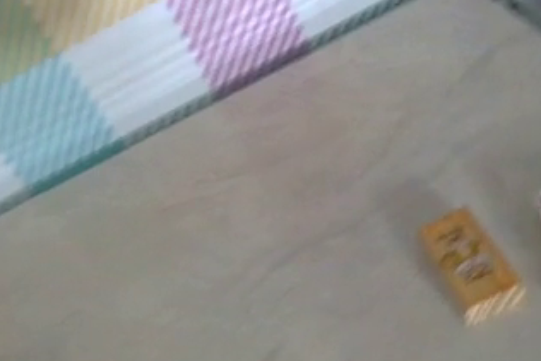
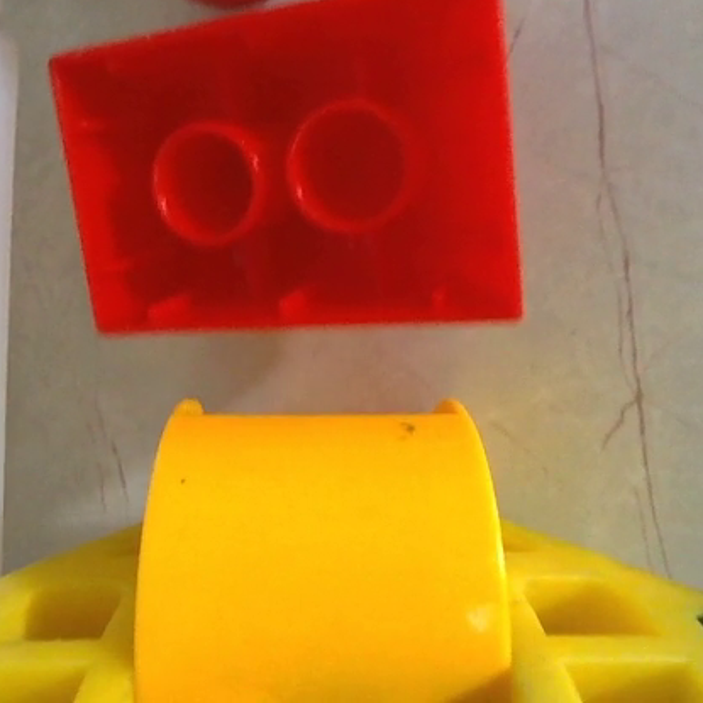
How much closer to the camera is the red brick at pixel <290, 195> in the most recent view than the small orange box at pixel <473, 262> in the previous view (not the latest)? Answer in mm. 260 millimeters
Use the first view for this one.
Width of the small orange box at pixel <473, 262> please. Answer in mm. Around 32 millimeters
